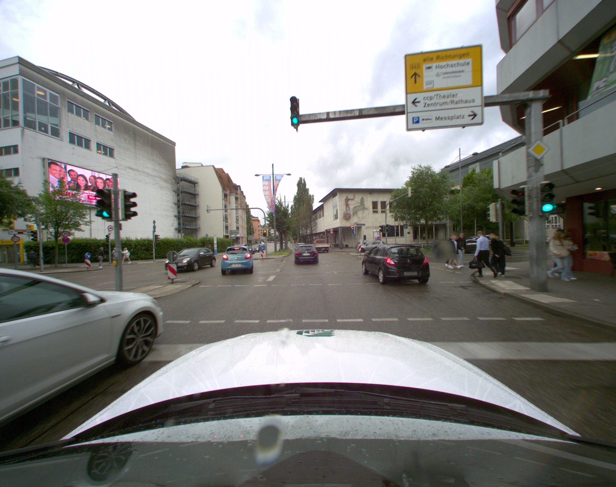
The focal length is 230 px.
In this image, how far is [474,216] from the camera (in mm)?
25958

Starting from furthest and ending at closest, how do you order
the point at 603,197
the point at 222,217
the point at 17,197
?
the point at 222,217, the point at 17,197, the point at 603,197

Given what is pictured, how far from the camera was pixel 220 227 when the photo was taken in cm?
5899

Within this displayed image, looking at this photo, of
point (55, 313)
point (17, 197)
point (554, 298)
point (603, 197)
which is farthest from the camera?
point (17, 197)

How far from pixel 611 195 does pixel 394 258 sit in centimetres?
792

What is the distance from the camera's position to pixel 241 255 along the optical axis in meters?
12.1

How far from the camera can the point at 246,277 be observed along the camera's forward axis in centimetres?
1080

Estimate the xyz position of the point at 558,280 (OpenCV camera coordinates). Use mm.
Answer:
(8260, 1286, 7737)

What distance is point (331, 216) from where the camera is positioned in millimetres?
43471

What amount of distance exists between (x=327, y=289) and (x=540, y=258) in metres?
6.15

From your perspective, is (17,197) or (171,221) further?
(171,221)

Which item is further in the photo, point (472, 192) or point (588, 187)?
point (472, 192)

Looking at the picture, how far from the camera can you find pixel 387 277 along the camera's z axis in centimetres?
787

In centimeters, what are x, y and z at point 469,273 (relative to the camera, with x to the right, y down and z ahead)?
(717, 142, 1049)

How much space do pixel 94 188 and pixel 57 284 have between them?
46992 millimetres

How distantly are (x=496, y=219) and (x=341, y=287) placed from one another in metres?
8.36

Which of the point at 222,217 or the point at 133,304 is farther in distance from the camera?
the point at 222,217

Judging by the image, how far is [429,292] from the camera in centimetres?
702

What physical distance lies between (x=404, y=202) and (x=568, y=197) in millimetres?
18055

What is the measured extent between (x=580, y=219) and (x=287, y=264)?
588 inches

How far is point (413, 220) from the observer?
25.9 meters

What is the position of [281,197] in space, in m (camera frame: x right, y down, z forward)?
(-4.42, -6.35, 33.40)

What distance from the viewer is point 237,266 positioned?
470 inches
